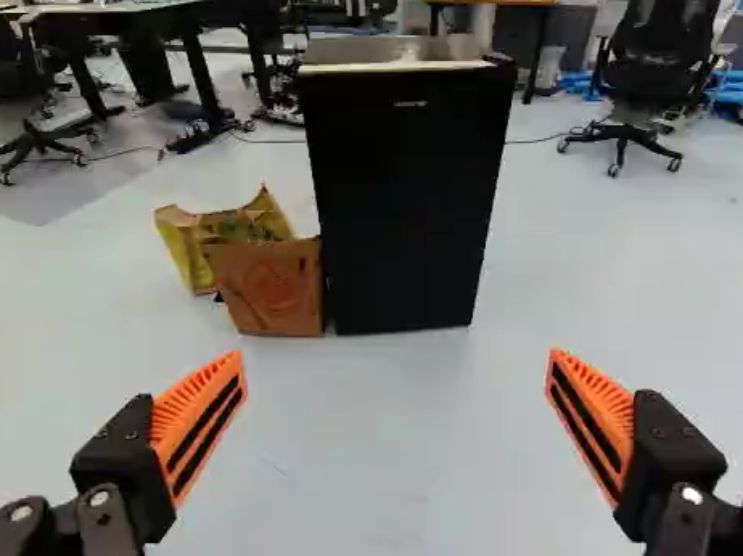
the closed fridge width (real) (millimeters)	440
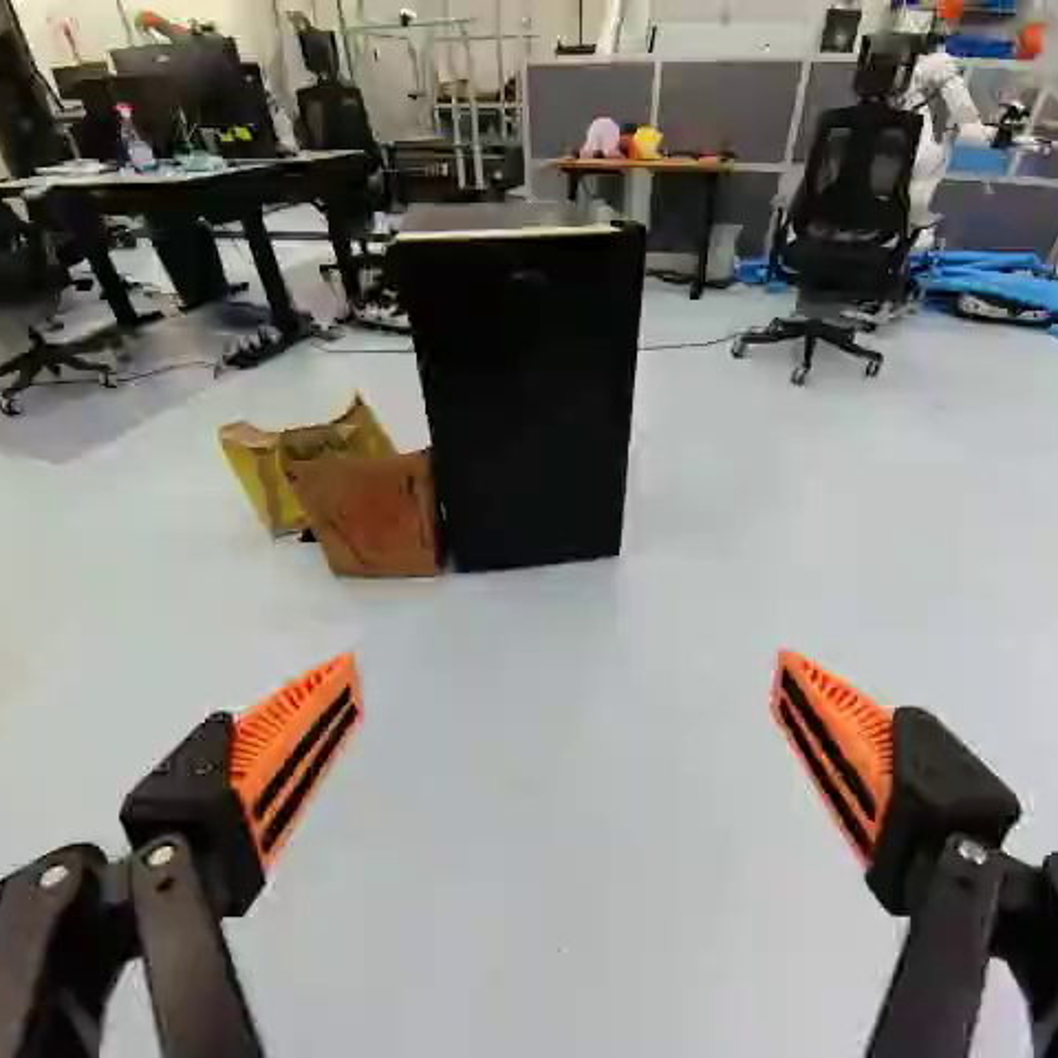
the fridge width (real) (millimeters)	438
